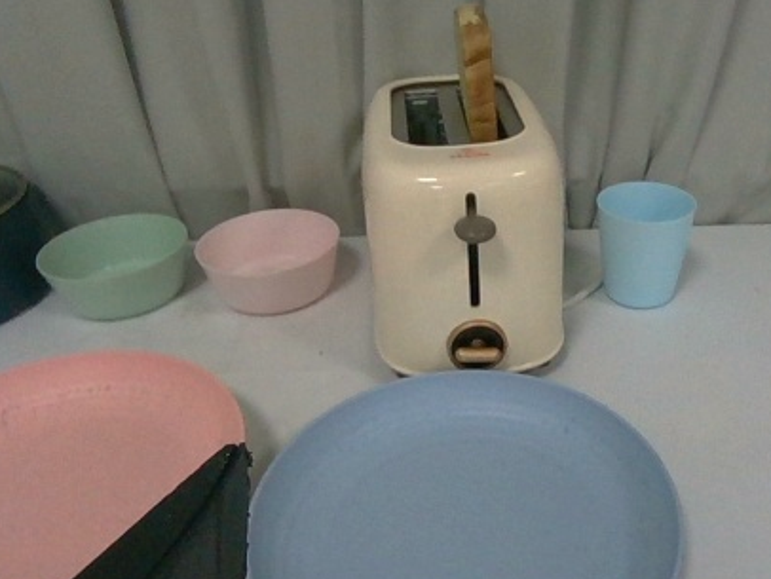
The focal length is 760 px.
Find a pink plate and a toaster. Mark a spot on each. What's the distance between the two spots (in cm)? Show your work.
Pink plate: at (6, 483), depth ≈ 44.6 cm
Toaster: at (462, 217), depth ≈ 45.5 cm
Difference in the image plane ≈ 31.4 cm
Depth difference = 45.5 - 44.6 = 0.9 cm
Distance = √(difference in the image plane² + depth difference²) = √(31.4² + 0.9²) = 31.4 cm
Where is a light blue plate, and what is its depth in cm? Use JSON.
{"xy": [468, 530], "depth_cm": 41.0}
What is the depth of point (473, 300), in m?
0.479
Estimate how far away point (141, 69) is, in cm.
62.5
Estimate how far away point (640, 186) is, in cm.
62.4
